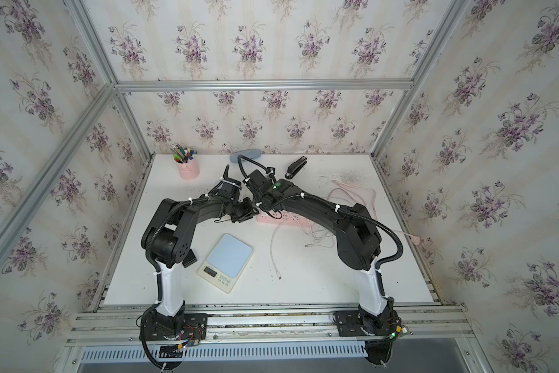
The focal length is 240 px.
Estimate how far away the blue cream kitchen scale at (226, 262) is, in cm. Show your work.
Edges: (209, 253), (242, 271)
Physical size ≈ 13.6 cm
Size in pixels = √((242 - 209)² + (271 - 253)²) = 38 px
Depth = focal length × physical size / size in pixels = 240 × 13.6 / 38 = 85.9 cm
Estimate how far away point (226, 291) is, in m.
0.81
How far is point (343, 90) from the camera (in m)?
1.02
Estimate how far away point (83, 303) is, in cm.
79.2
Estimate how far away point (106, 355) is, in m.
0.70
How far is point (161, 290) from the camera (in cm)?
57.5
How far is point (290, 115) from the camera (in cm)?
110.1
